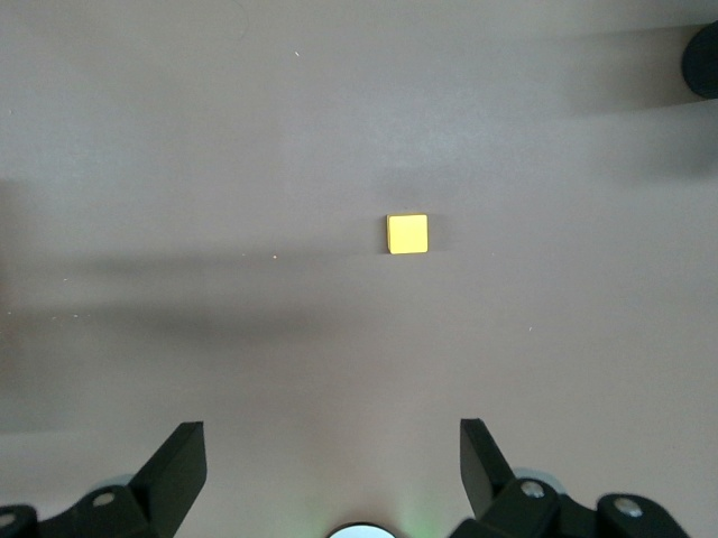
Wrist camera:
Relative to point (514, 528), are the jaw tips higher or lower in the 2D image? Higher.
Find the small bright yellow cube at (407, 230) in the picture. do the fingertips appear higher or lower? Lower.
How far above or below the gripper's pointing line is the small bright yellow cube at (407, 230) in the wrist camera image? Up 2.6 inches.
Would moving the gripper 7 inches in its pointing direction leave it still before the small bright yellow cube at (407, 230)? Yep.
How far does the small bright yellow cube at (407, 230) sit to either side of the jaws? Right 3.0 inches.
